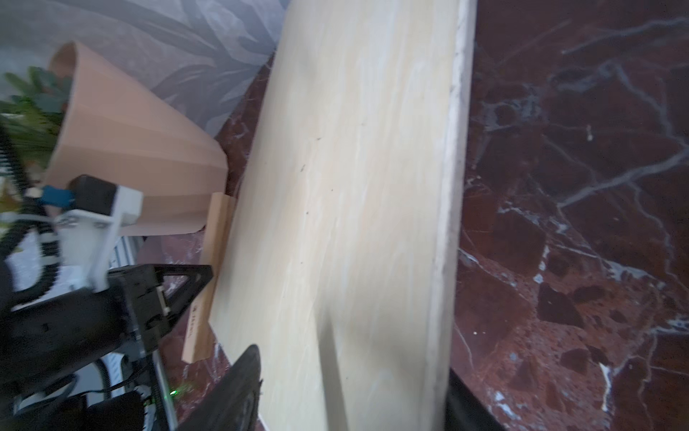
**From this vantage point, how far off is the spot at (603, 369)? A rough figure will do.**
16 centimeters.

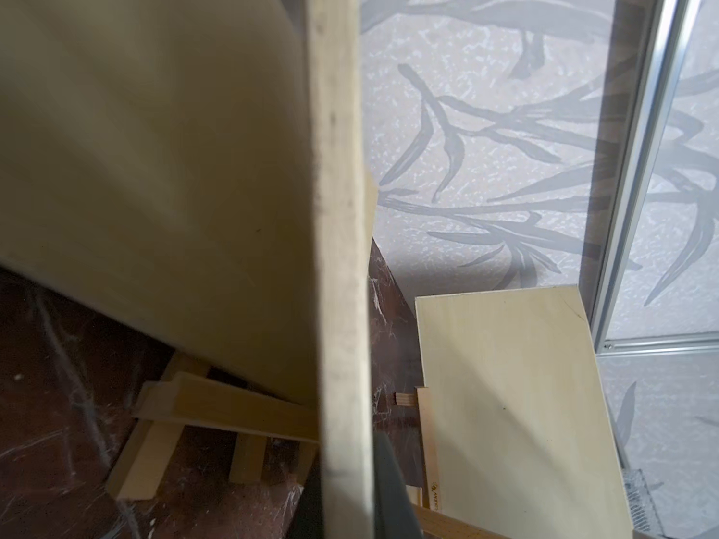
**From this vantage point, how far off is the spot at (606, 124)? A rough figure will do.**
43 centimeters.

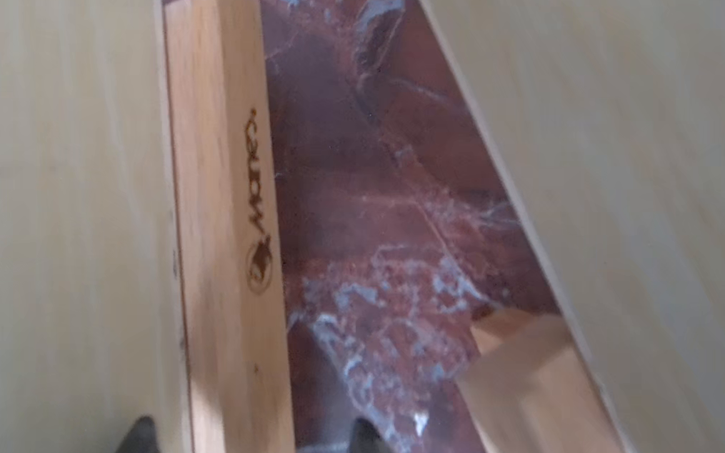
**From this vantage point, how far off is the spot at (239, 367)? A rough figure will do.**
10 centimeters.

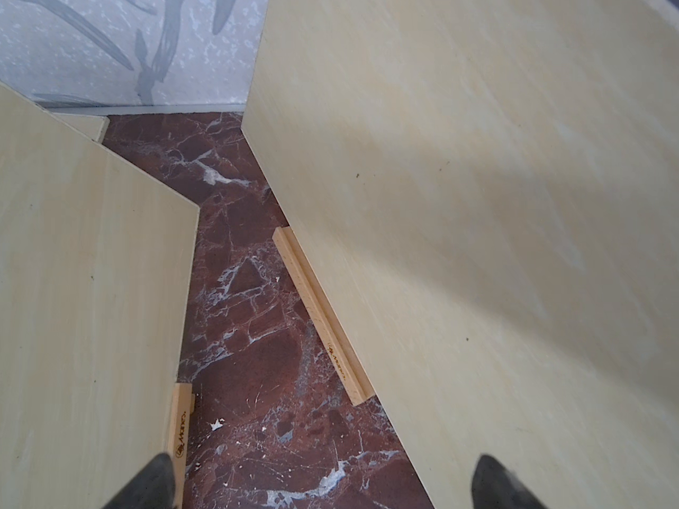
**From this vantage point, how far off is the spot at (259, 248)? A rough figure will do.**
45 centimeters.

